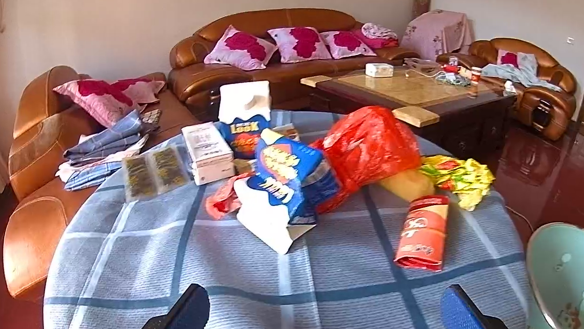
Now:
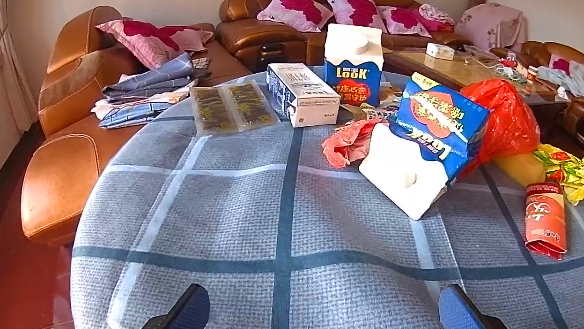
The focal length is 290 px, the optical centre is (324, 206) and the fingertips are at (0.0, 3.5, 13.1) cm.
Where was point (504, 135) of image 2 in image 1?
[371, 162]
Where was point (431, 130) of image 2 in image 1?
[277, 178]
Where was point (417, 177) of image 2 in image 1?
[271, 220]
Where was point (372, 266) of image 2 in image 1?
[228, 297]
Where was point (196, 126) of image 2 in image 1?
[126, 194]
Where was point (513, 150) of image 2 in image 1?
[385, 173]
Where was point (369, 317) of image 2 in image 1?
out of view
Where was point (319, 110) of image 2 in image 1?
[216, 167]
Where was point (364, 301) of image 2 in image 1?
[218, 323]
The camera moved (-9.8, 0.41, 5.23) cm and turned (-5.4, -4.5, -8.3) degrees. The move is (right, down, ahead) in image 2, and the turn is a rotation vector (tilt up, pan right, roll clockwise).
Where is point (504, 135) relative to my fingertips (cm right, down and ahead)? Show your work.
Match in image 1: (371, 162)
Lens distortion: too large to triangulate
Depth by eye ≈ 24.4 cm
Right of the camera ≈ 18.1 cm
Down from the camera ≈ -7.1 cm
Offset = (right, down, depth) − fingertips = (18.1, -7.1, 24.4) − (0.0, 3.5, 13.1) = (18.1, -10.6, 11.3) cm
Between the fingers? no
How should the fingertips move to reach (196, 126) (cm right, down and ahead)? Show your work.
Match in image 1: (126, 194)
Lens distortion: too large to triangulate
Depth by eye ≈ 30.3 cm
Right of the camera ≈ -14.7 cm
Down from the camera ≈ -9.2 cm
Offset = (right, down, depth) − fingertips = (-14.7, -9.2, 30.3) − (0.0, 3.5, 13.1) = (-14.7, -12.7, 17.2) cm
Between the fingers? no
